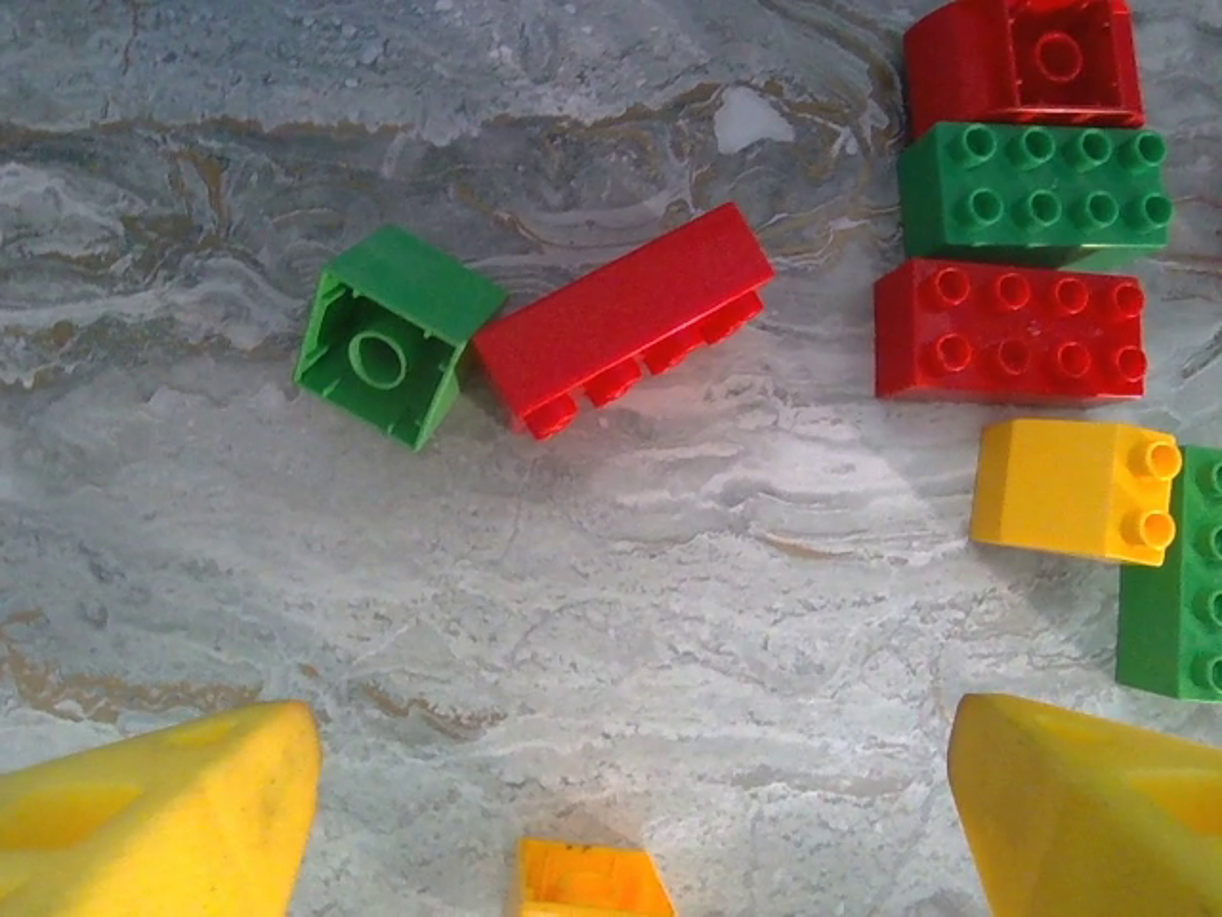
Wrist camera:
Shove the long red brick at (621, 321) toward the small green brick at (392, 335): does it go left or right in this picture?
left
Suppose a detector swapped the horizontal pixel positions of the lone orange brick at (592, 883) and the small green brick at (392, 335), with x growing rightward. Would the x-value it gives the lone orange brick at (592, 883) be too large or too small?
too small
